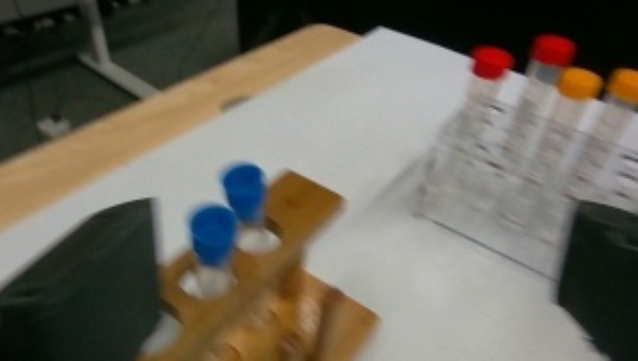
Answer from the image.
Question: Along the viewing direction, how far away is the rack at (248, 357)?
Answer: The rack at (248, 357) sits 0.230m from the camera.

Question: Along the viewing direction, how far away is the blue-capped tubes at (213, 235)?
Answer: The blue-capped tubes at (213, 235) sits 0.152m from the camera.

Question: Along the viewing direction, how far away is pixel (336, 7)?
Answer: Pixel (336, 7) sits 1.414m from the camera.

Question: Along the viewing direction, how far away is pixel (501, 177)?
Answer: Pixel (501, 177) sits 0.294m from the camera.

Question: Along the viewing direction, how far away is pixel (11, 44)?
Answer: Pixel (11, 44) sits 1.827m from the camera.

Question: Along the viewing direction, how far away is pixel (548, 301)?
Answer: Pixel (548, 301) sits 0.293m from the camera.

